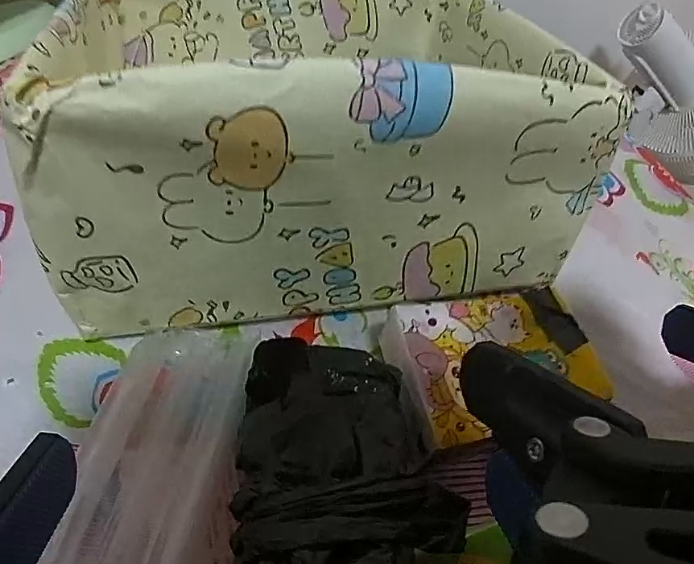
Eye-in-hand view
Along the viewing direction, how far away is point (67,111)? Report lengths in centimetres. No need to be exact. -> approx. 9 centimetres
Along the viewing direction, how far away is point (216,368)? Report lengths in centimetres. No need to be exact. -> approx. 16 centimetres
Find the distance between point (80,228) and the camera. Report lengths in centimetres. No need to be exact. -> approx. 12 centimetres
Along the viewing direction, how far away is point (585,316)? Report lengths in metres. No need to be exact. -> approx. 0.21 metres
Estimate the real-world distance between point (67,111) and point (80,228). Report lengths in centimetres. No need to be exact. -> approx. 4 centimetres
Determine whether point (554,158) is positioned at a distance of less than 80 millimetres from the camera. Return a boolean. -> false
